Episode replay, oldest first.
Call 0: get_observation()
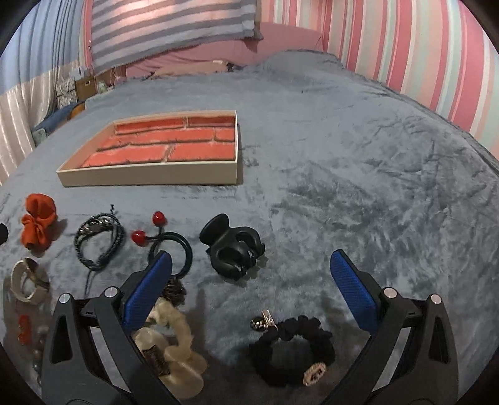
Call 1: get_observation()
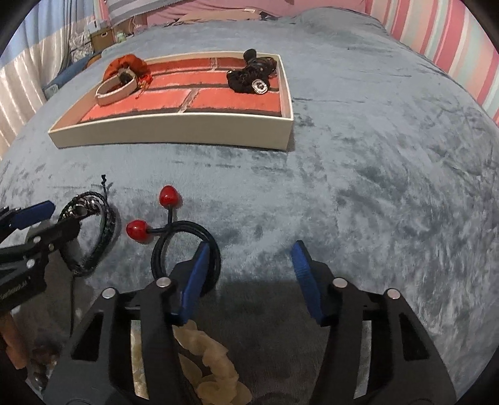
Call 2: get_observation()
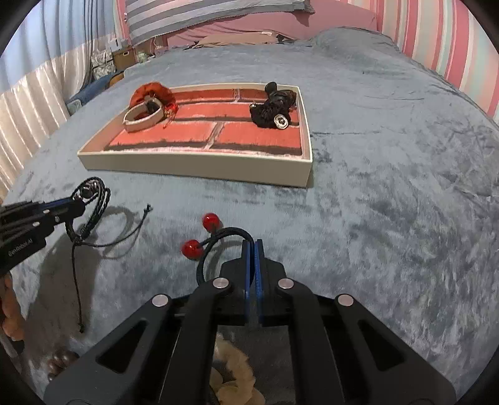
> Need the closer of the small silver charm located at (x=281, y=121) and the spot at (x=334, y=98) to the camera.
small silver charm located at (x=281, y=121)
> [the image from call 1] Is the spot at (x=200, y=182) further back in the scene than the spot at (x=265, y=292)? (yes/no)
Yes.
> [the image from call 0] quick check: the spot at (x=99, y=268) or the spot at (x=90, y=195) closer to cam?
spot at (x=99, y=268)
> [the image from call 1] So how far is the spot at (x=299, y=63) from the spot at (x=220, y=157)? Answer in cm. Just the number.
33.8
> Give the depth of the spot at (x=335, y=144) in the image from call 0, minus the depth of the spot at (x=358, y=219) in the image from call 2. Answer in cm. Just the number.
18.8
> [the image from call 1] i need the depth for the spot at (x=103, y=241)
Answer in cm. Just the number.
10.6
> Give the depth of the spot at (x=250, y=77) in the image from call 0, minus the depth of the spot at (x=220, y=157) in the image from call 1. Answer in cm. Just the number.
89.5
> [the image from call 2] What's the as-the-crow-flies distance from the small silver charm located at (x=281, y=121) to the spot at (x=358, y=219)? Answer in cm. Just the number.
17.3
